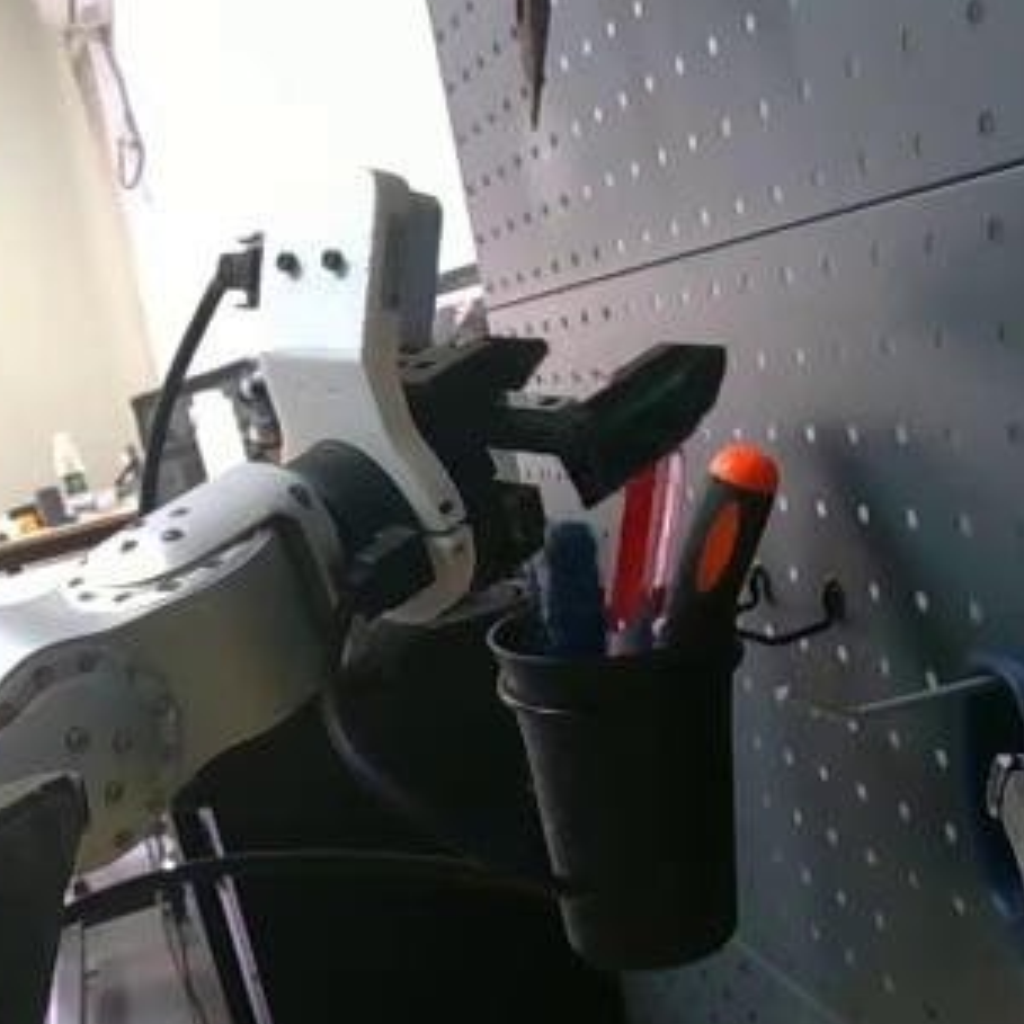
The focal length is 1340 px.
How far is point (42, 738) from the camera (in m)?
0.29
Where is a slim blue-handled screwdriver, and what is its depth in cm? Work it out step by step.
Position in the image: (569, 582)
Edges: (574, 522), (574, 657)
Apparent size = 657 - 522 = 135 px
Real size: about 4.1 cm
Depth = focal length * real size / apparent size = 1340 * 4.1 / 135 = 40.7 cm
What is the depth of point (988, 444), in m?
0.32
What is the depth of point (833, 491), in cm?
39.4
